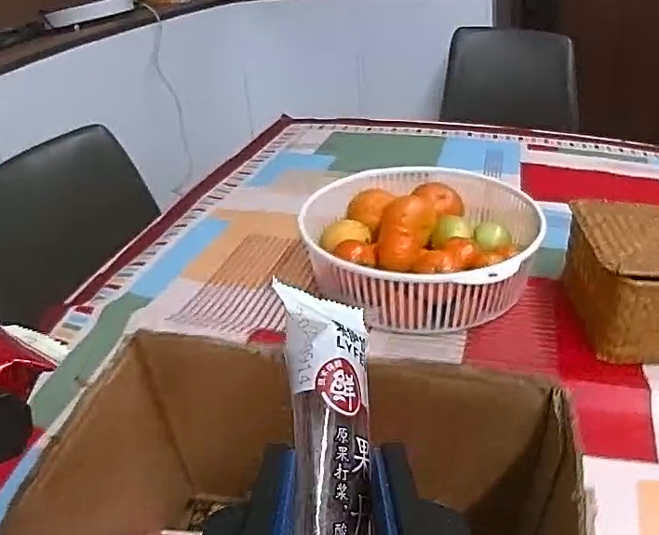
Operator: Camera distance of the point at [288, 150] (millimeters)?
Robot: 1024 millimeters
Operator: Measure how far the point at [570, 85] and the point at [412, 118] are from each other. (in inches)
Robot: 23.9 inches
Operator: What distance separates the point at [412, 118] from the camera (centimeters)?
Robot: 195.0 centimeters
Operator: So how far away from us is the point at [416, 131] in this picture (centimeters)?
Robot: 108.1 centimeters
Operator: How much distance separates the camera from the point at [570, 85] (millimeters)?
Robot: 1488 millimeters
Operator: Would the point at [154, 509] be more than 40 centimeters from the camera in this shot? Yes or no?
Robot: no
